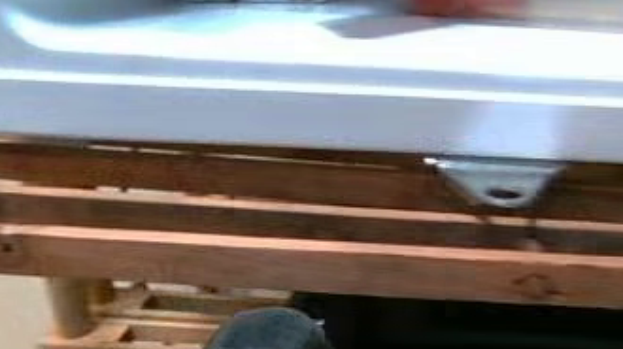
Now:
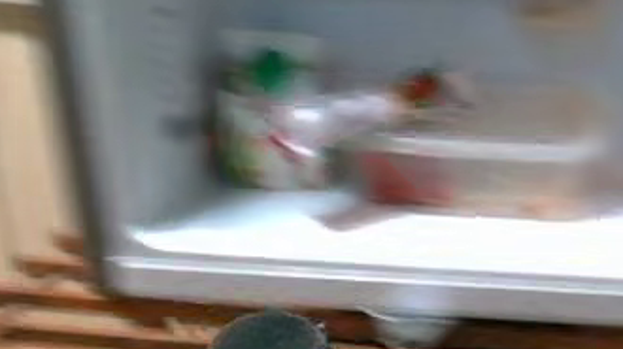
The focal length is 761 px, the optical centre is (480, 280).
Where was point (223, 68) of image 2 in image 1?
out of view
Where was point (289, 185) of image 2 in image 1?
out of view
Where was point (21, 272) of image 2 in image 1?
out of view
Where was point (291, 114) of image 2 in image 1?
out of view
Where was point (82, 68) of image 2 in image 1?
out of view
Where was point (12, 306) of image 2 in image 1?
out of view
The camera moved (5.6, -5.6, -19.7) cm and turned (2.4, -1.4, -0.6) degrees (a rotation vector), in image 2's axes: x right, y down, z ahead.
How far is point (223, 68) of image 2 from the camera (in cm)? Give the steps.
In image 1: out of view, so can't triangulate
Depth by eye ≈ 56.8 cm
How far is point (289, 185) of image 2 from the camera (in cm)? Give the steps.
In image 1: out of view, so can't triangulate
Depth by eye ≈ 57.6 cm
